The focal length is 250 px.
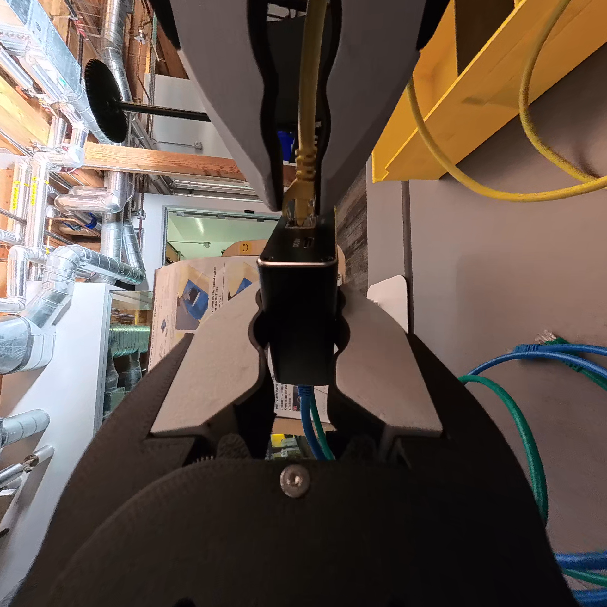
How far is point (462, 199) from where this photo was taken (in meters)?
0.345

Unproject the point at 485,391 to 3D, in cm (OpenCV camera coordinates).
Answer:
(21.7, 10.5, 30.4)

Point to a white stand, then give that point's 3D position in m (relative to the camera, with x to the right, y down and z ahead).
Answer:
[391,299], at (0.177, -0.009, 0.514)

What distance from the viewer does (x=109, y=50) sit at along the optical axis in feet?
10.084

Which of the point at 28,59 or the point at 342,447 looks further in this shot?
the point at 28,59

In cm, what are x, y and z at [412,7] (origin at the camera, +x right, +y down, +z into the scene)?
(2.7, -7.4, 6.4)

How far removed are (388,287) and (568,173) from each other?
313mm

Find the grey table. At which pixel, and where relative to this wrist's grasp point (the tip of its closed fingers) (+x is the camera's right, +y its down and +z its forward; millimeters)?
(493, 279), offset (223, -19, 155)

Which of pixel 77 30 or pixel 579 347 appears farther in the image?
pixel 77 30

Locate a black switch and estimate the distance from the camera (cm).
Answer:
(297, 315), 9.6 cm

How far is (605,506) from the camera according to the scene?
0.198 meters

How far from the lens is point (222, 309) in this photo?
10.6 centimetres

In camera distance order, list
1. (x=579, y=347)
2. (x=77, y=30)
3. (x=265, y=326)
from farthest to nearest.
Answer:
(x=77, y=30), (x=579, y=347), (x=265, y=326)

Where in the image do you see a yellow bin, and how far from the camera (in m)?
(460,98), 0.245 m

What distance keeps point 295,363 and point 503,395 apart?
175 mm

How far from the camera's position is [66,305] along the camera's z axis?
7.823ft

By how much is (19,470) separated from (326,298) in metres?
3.102

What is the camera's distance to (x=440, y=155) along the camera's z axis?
0.246m

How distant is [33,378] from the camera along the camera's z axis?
7.480 ft

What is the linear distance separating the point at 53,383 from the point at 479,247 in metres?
3.273

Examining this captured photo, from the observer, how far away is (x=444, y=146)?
0.311 m
